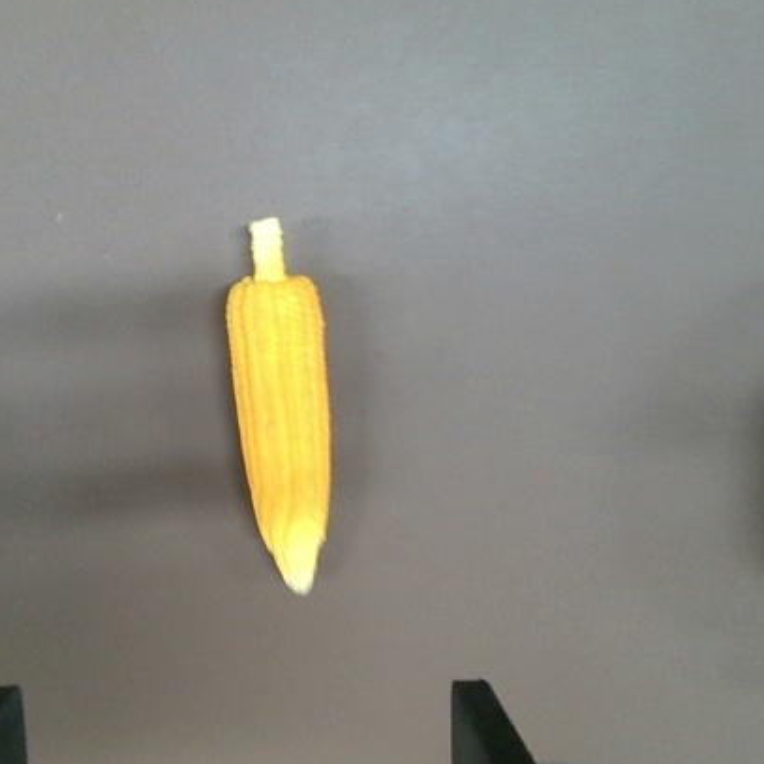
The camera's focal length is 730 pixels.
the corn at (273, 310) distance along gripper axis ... 21 cm
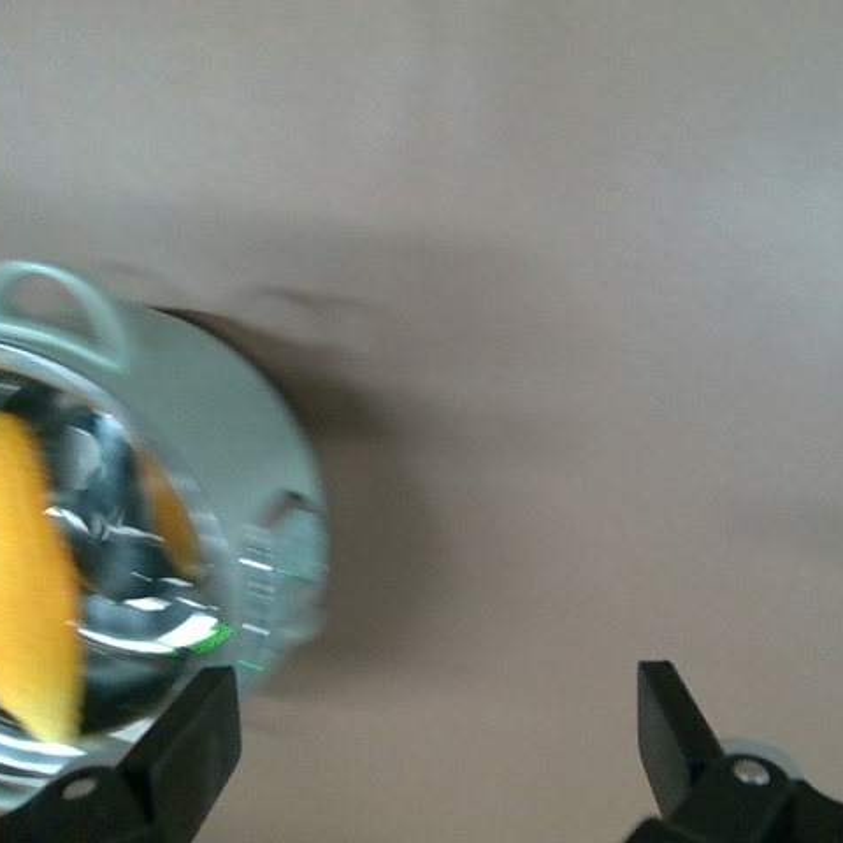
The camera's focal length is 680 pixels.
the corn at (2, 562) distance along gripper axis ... 15 cm
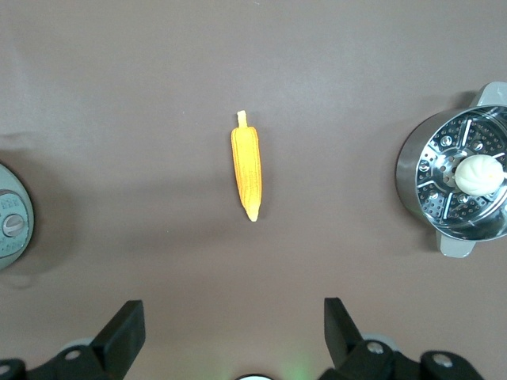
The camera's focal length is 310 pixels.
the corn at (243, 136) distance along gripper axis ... 40 cm
